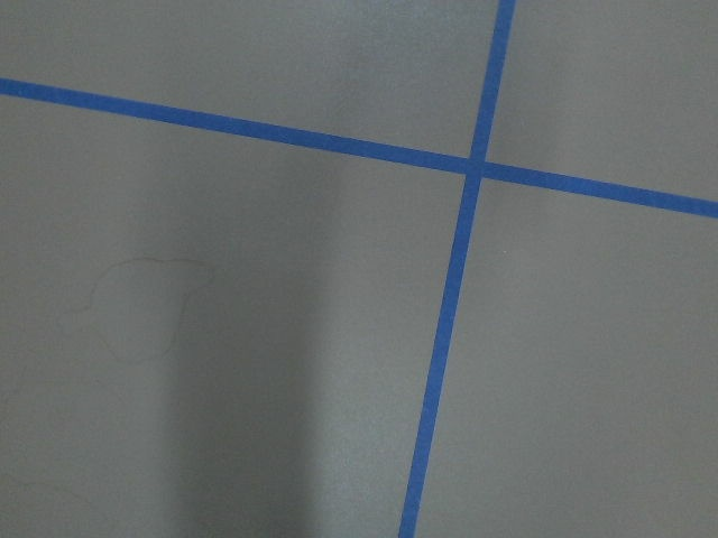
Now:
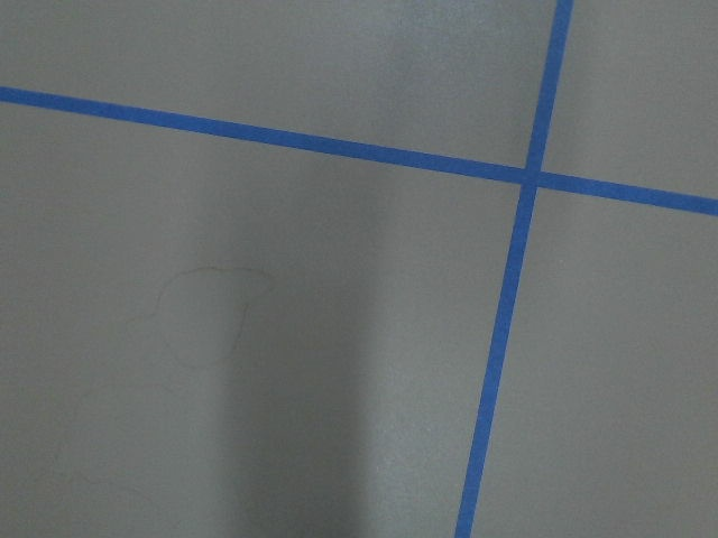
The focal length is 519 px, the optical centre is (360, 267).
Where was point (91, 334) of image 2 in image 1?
[21, 328]
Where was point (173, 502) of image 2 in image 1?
[111, 502]
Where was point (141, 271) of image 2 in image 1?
[75, 262]
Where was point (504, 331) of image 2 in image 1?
[449, 322]
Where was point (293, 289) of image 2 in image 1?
[235, 281]
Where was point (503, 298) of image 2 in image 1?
[448, 289]
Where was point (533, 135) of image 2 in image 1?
[478, 124]
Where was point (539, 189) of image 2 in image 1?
[483, 180]
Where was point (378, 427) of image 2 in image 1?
[323, 420]
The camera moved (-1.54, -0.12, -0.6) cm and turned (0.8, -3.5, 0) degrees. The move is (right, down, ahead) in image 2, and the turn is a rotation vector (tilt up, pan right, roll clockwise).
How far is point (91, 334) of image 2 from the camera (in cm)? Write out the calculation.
Match in image 1: (21, 328)
Lens distortion: small
Corrected for the turn = (21, 328) rotated by (-0.8, 3.5, 0) degrees = (64, 333)
Parallax in x = 64 - 91 = -27 px
Pixels from centre = 64 - 360 = -296 px
Depth = (focal length × move right - pixels from centre × move ahead) / parallax = (519 × (-1.54) - (-296) × (-0.6)) / (-27) = (-799.26 - 177.6) / (-27) = -976.86 / (-27) = 36.2 cm
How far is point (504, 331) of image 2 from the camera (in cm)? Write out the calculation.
Match in image 1: (449, 322)
Lens distortion: small
Corrected for the turn = (449, 322) rotated by (-0.8, 3.5, 0) degrees = (482, 330)
Parallax in x = 482 - 504 = -22 px
Pixels from centre = 482 - 360 = 122 px
Depth = (focal length × move right - pixels from centre × move ahead) / parallax = (519 × (-1.54) - 122 × (-0.6)) / (-22) = (-799.26 - (-73.2)) / (-22) = -726.06 / (-22) = 33.0 cm
